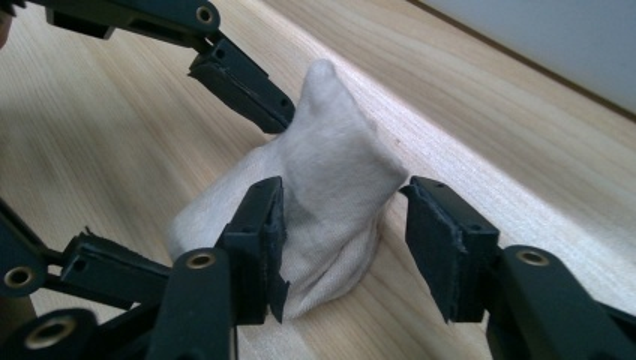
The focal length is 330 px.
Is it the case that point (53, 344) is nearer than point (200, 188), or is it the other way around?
point (53, 344)

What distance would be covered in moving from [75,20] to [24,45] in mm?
184

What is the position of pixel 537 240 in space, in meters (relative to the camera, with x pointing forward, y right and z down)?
(0.110, 0.075, 0.021)

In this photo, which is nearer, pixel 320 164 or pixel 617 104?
pixel 320 164

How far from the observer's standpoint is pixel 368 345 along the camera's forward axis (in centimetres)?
10.8

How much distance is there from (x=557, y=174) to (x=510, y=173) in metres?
0.015

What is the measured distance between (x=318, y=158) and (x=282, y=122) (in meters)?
0.046

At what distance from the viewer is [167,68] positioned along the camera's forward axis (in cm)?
17.8

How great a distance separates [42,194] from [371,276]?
0.165 metres

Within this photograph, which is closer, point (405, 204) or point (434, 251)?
point (434, 251)

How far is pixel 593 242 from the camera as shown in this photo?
10.6 centimetres

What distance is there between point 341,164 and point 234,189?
0.120 ft

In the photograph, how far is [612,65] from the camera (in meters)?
0.107

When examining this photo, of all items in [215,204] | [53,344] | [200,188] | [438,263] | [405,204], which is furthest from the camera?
[200,188]

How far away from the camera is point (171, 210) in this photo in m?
0.143

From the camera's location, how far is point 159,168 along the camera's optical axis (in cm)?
15.3

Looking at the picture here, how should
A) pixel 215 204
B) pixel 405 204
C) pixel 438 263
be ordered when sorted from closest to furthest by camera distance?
pixel 438 263 → pixel 215 204 → pixel 405 204

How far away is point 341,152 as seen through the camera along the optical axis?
80mm

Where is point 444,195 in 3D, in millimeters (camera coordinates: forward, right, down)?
(79, 31, 4)

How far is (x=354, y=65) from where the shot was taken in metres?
0.153

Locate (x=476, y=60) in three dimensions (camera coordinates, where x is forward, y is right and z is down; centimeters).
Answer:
(14.1, 6.9, -5.2)

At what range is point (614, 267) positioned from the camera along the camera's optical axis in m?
0.103

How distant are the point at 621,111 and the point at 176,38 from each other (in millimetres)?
159
